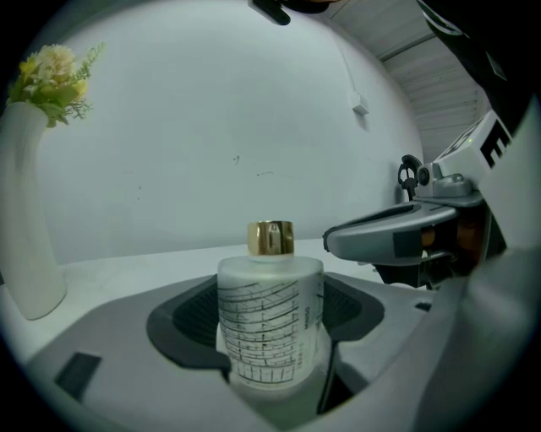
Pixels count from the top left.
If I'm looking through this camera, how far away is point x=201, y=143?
248 mm
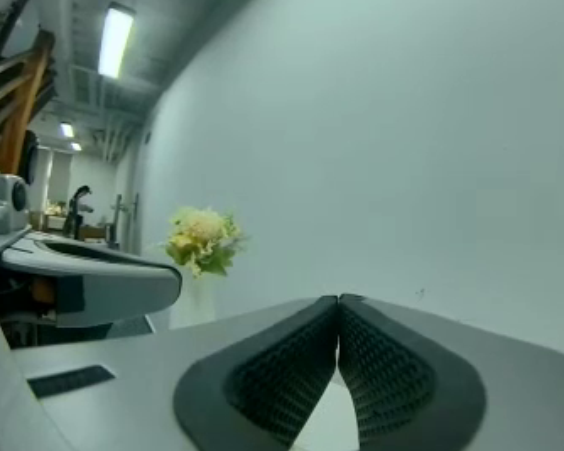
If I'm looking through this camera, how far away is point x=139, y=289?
149 mm
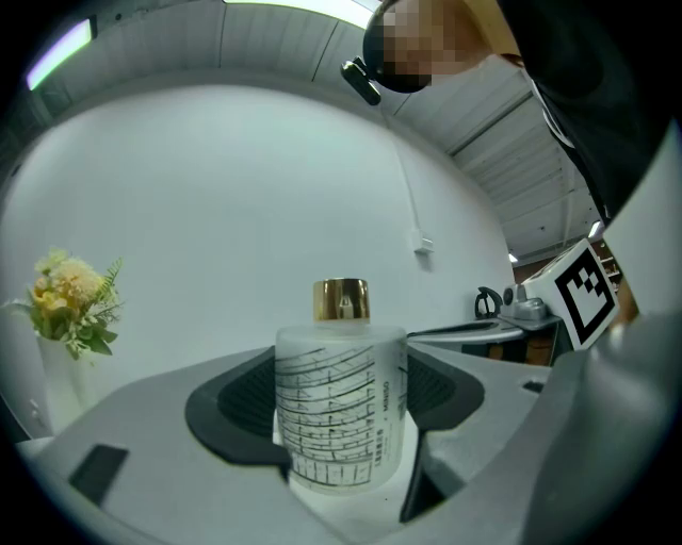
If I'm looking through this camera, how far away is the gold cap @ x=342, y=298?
77 mm
